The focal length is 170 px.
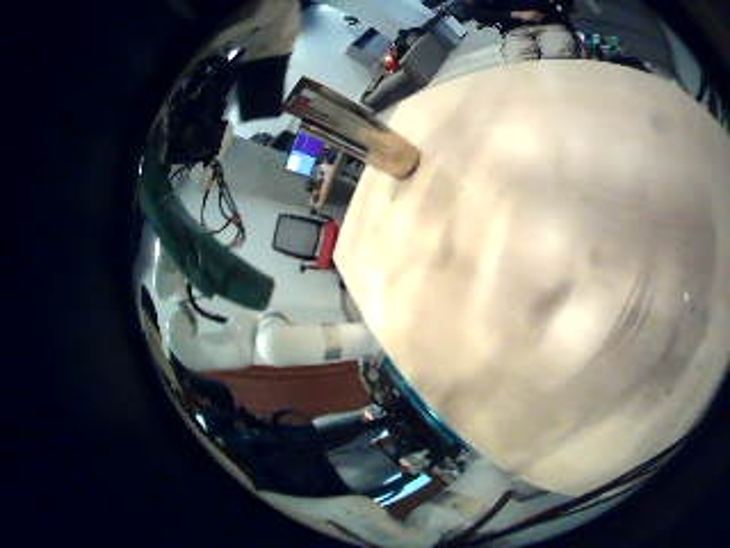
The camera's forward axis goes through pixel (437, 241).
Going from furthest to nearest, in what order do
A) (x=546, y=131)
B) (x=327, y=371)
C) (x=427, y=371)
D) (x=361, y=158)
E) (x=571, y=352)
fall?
(x=327, y=371) → (x=361, y=158) → (x=427, y=371) → (x=546, y=131) → (x=571, y=352)

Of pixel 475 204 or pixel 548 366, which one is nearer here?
pixel 548 366

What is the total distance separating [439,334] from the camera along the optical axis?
10.44 inches

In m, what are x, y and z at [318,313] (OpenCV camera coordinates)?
(-1.397, 0.840, 1.630)

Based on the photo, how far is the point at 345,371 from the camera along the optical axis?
3.855ft

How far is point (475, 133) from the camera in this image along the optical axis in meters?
0.307

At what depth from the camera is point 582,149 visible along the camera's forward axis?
0.175 metres

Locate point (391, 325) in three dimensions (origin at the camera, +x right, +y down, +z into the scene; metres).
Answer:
(-0.105, 0.186, 0.348)

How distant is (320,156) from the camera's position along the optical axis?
5.529 ft

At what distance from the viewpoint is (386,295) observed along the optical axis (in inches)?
14.86

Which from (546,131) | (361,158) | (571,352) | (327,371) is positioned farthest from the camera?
(327,371)

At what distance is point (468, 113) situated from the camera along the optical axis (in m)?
0.335

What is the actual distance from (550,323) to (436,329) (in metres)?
0.178

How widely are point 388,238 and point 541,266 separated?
341mm

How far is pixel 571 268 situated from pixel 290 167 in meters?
2.350

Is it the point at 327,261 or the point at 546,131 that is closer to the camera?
the point at 546,131

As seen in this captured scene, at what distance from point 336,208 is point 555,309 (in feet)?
8.933

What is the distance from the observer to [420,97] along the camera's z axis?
51.2cm

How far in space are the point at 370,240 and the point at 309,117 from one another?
0.346m

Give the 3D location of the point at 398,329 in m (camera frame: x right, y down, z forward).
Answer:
(-0.086, 0.186, 0.330)

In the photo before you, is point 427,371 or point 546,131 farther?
point 427,371

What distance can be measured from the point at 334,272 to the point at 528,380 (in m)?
2.467

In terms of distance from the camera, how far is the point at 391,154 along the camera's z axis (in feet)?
1.164
